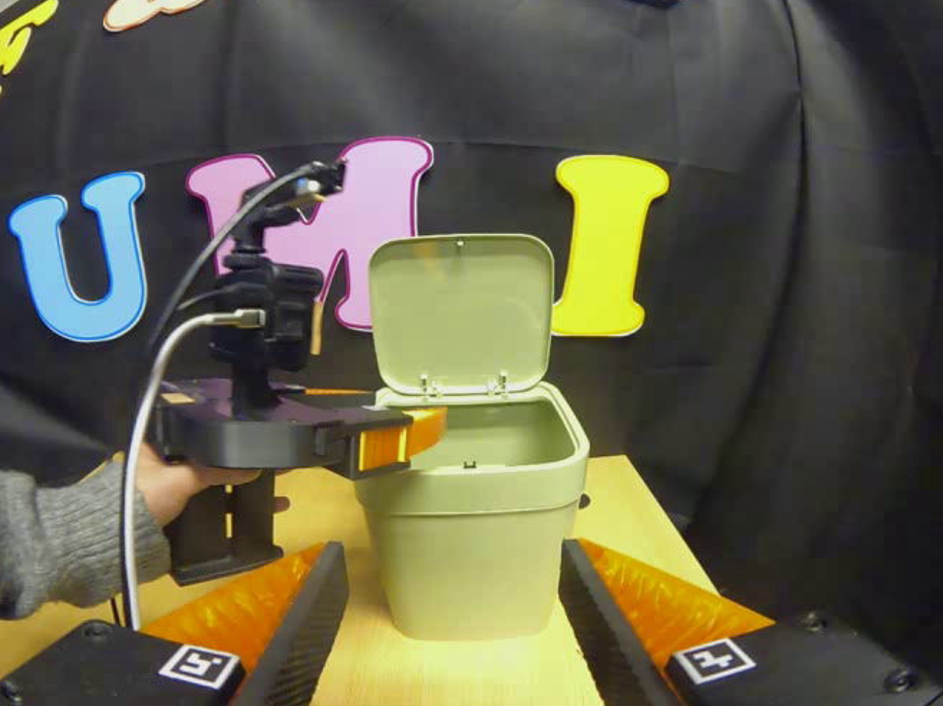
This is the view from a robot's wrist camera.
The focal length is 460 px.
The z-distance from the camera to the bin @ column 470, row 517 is 34.1 cm.
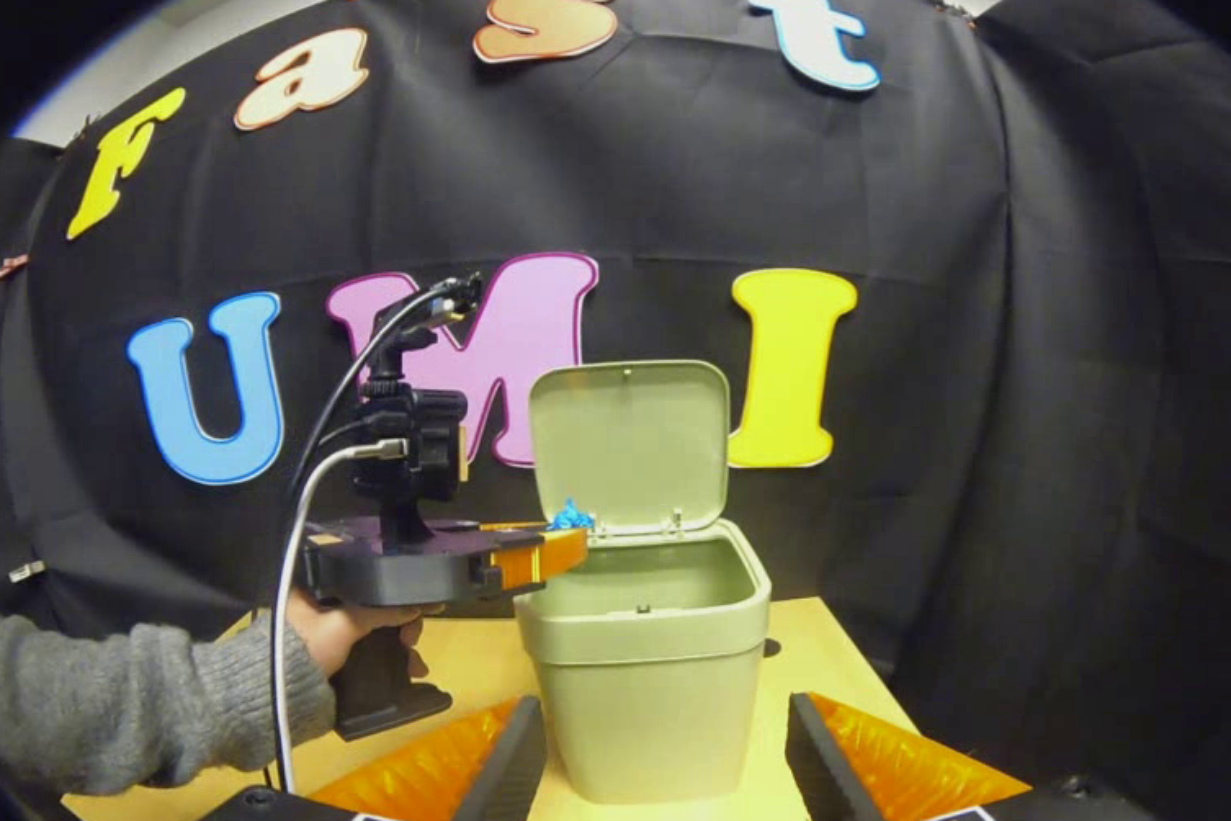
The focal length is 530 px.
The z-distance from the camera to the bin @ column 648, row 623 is 35.7 cm.
